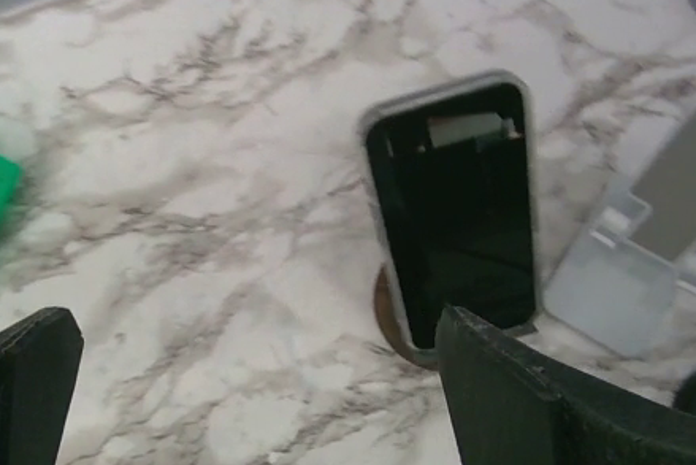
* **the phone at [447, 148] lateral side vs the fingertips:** right
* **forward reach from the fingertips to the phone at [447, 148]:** 124 millimetres
